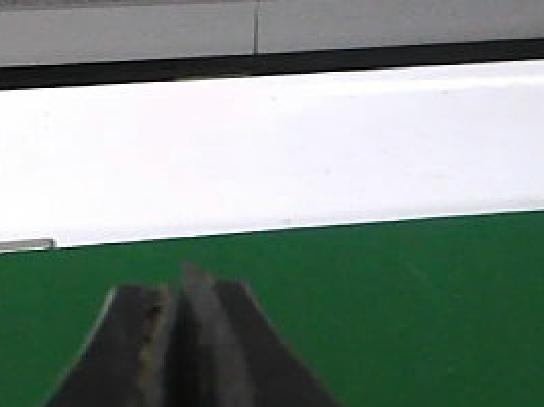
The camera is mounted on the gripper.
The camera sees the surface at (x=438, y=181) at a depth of 515 millimeters.
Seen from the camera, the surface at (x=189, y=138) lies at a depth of 531 millimeters.
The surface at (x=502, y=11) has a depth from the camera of 572 millimeters.
